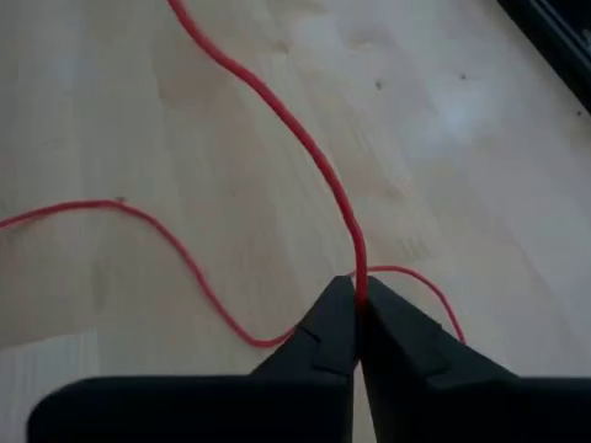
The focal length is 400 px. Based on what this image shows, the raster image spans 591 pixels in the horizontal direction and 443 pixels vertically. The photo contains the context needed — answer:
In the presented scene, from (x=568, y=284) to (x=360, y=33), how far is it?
0.711ft

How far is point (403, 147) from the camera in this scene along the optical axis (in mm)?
242

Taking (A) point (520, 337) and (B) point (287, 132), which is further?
(B) point (287, 132)

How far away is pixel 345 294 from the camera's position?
0.09 meters

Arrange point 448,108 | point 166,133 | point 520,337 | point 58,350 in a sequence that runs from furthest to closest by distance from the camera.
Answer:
point 448,108 > point 166,133 > point 520,337 > point 58,350

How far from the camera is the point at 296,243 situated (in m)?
0.20

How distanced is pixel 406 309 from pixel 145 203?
0.15 m

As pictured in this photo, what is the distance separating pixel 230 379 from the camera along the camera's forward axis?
0.116ft

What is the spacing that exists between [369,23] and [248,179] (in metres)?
0.17

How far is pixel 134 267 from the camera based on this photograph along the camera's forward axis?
0.593 ft

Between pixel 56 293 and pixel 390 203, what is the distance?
0.540 feet

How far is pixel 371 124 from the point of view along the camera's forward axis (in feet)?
0.81

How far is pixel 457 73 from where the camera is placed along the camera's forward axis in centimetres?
28.6

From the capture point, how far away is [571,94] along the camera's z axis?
0.30 meters

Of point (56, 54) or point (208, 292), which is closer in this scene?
point (208, 292)

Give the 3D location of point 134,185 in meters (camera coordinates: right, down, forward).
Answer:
(-0.079, -0.018, 0.201)

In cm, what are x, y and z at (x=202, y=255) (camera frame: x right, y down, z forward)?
(-4.3, 1.6, 18.8)
